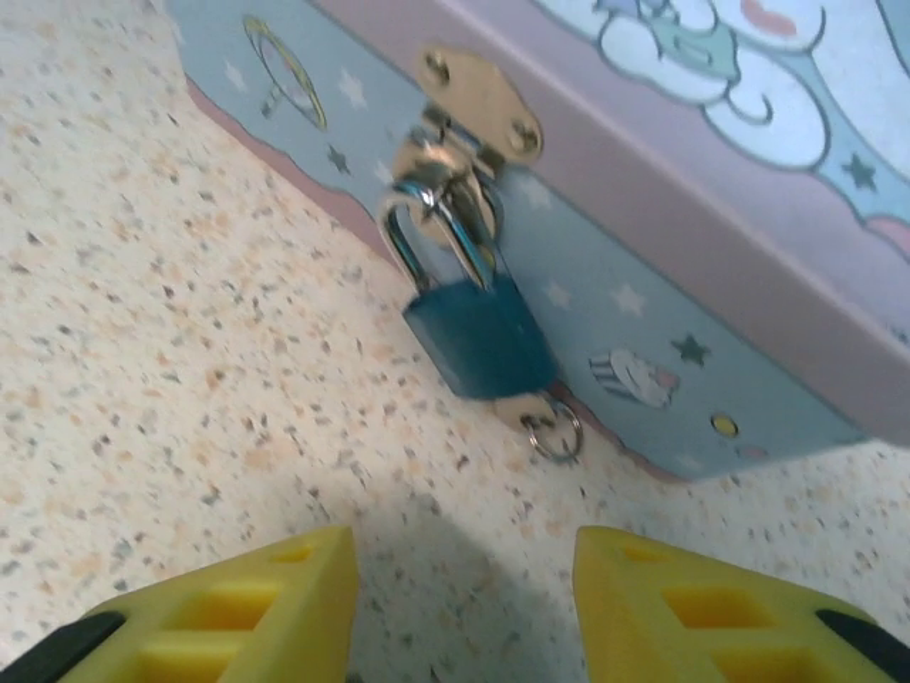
Looking at the pale blue cartoon tin located at (668, 327) and the hasp located at (477, 100), the one closer to the robot's fingers is the pale blue cartoon tin.
To be in line with the key located at (548, 421), the fingertips should slide 0.019 m right.
The straight-line distance between the gripper tips and the padlock located at (477, 340) is 0.040 m.
